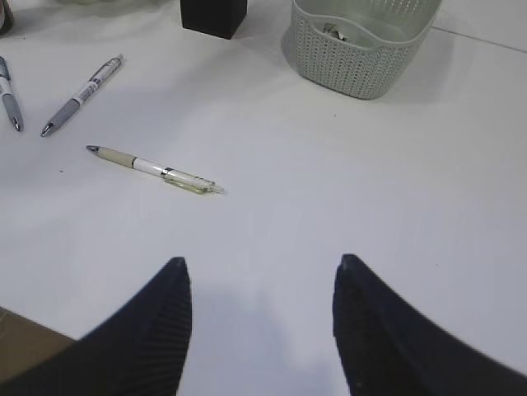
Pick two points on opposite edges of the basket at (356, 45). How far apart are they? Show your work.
Physical span: about 13.7 cm
Opposite edges: (295, 49), (417, 49)
Apparent span = 417 - 295 = 122 px
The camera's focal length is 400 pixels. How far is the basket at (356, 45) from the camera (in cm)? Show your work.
Distance = focal length * physical span / apparent span = 400 * 13.7 / 122 = 44.9 cm
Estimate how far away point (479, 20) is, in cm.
62.6
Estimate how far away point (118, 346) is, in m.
0.074
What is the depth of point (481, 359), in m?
0.070
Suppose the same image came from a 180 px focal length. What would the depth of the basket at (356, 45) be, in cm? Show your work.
Distance = focal length * physical span / apparent span = 180 * 13.7 / 122 = 20.2 cm
